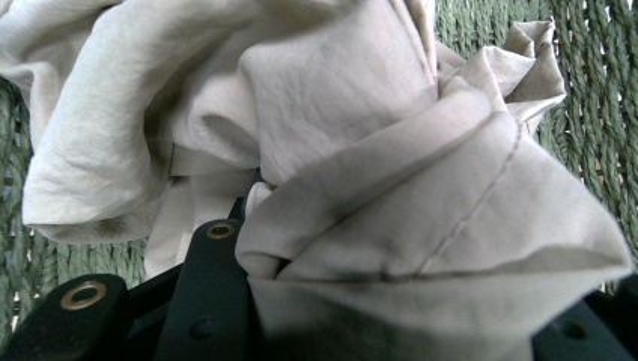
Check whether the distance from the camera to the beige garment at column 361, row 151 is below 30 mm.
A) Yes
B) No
B
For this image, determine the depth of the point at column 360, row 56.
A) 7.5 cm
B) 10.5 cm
A
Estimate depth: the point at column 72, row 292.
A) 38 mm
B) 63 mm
B
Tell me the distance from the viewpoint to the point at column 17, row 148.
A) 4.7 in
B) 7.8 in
A
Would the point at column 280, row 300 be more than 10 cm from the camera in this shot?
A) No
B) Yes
A
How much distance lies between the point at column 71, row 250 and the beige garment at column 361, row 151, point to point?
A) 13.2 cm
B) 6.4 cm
A
